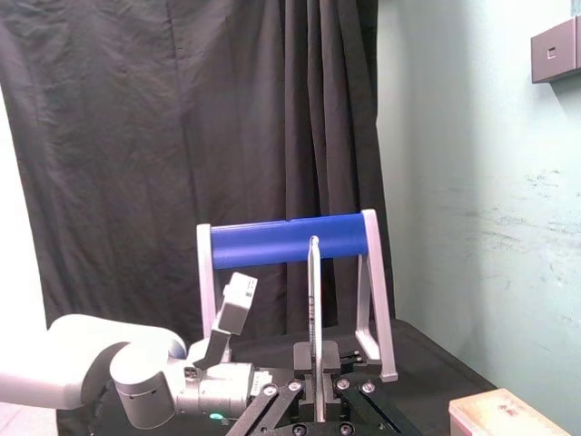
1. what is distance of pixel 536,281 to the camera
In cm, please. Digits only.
77.5
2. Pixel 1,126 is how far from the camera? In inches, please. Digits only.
52.1
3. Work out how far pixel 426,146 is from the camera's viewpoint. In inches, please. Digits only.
43.7
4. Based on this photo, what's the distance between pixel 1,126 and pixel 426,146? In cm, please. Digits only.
152.5
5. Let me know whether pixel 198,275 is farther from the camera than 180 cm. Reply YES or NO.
NO.
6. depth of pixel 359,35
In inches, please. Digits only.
35.7
